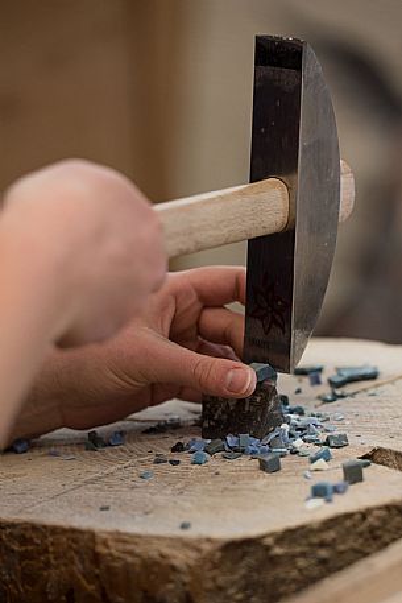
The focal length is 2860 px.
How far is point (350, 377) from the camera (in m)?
1.54
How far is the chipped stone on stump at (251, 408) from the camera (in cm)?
142.1
